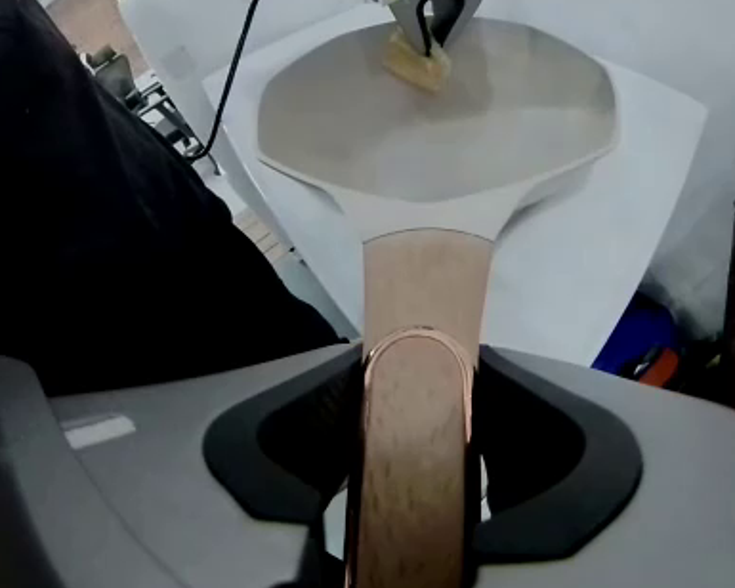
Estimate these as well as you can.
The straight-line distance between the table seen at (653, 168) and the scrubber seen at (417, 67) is 26 centimetres.
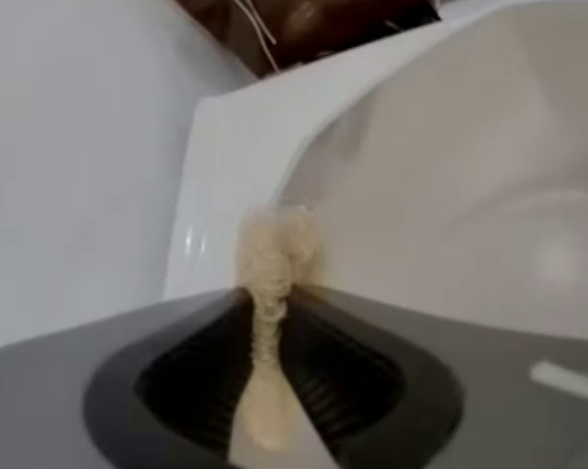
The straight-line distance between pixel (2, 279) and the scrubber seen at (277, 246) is 15 centimetres.
